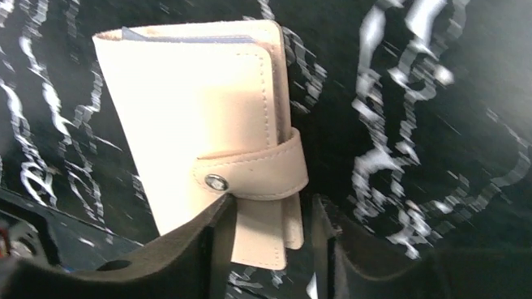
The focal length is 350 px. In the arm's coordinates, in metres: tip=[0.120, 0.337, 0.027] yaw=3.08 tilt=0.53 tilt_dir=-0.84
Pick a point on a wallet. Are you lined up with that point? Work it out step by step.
Wallet: pixel (195, 75)
Going straight down, the gripper lands at: (271, 202)
Offset right in the image: about -0.025 m
Offset up in the image: about 0.054 m
Image right, in the arm's axes = (cos(yaw), sin(yaw)) = (cos(3.08), sin(3.08)) = (-0.998, 0.062)
Image up, in the arm's axes = (-sin(yaw), cos(yaw)) = (-0.062, -0.998)
Move = offset right * image right + offset up * image up = -0.025 * (-0.998, 0.062) + 0.054 * (-0.062, -0.998) = (0.022, -0.055) m
New position = tip + move = (0.120, 0.337) + (0.022, -0.055) = (0.142, 0.282) m
Length of the move = sqrt(0.022^2 + (-0.055)^2) = 0.059 m
Lined up (within 0.02 m)? 0.059 >= 0.02, so no
